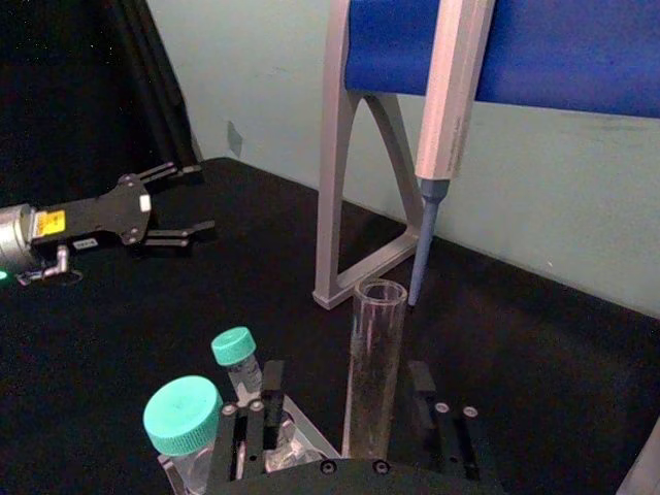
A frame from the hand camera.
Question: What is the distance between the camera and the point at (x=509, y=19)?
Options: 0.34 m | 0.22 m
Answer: 0.22 m

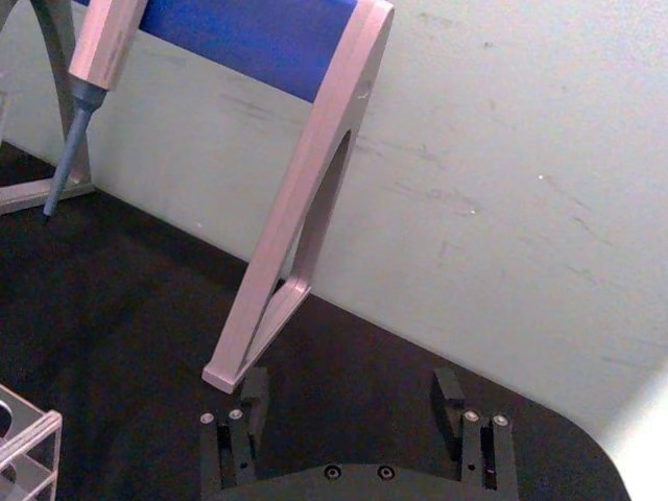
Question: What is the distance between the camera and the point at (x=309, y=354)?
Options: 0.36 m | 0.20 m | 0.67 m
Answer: 0.36 m

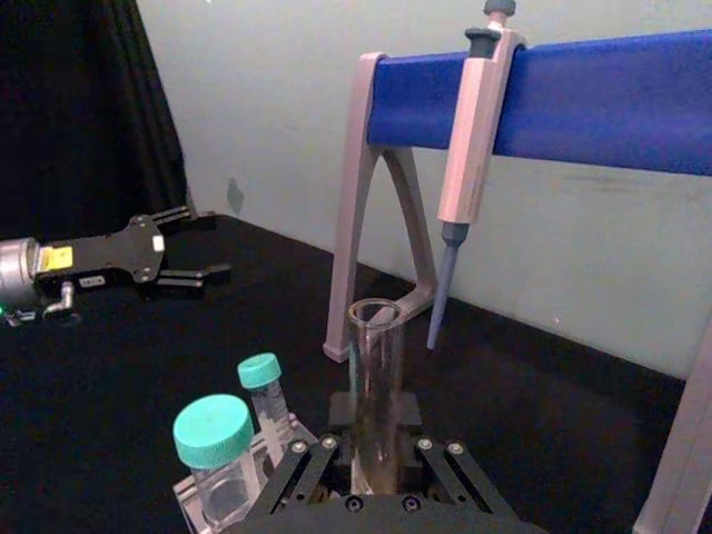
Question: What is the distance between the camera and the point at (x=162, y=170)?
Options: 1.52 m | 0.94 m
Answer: 0.94 m

